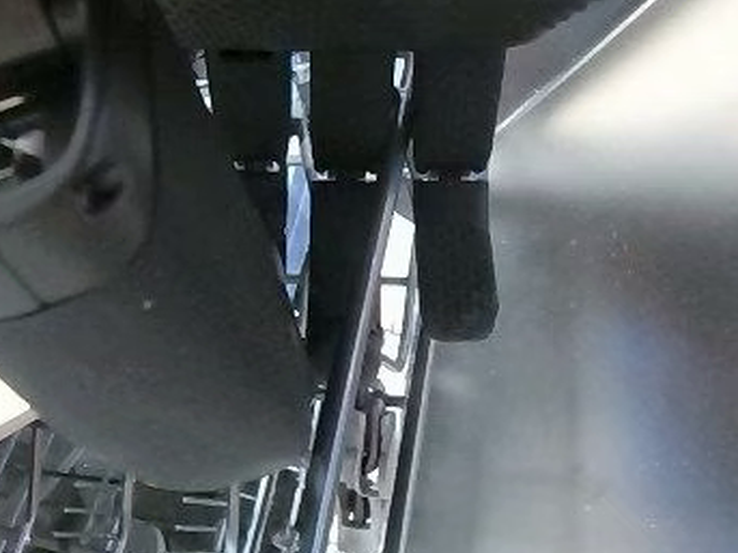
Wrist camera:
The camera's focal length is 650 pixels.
Quick one: pixel (450, 160) nearer the lens than pixel (24, 250)?
Answer:
Nope
how far away is pixel (149, 250) from the camera in this shot
I need it in m.
Answer:
About 0.054m
Tell me how far into the scene pixel (44, 97) sits, measured from the camera. I need it in m.
Answer:
About 0.048m
